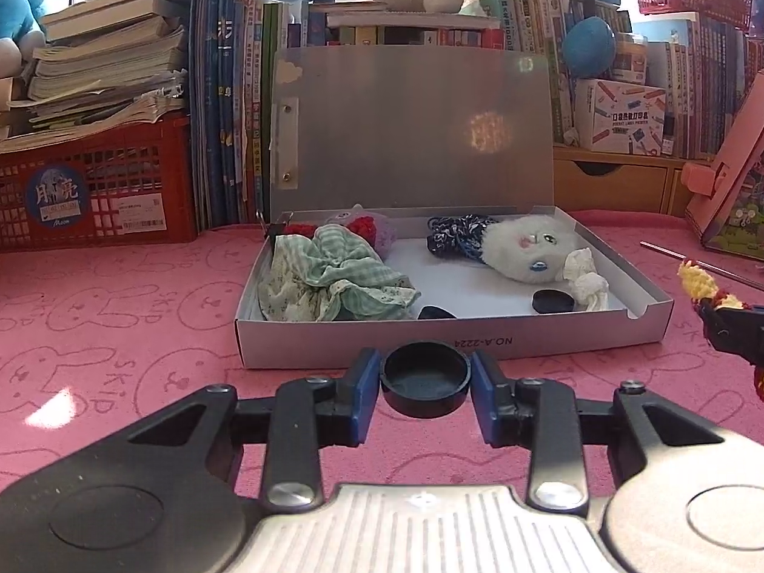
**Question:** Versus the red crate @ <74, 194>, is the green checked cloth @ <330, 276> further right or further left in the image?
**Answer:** right

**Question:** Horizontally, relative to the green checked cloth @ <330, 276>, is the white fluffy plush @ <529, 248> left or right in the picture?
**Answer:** right

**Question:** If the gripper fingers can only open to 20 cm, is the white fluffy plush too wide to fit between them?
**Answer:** nope

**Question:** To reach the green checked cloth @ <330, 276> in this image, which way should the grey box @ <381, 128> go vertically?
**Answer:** down

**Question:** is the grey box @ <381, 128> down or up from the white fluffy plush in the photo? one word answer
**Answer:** up

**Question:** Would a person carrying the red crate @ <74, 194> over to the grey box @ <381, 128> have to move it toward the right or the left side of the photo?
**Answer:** right

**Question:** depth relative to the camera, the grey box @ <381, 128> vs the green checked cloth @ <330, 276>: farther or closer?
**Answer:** farther

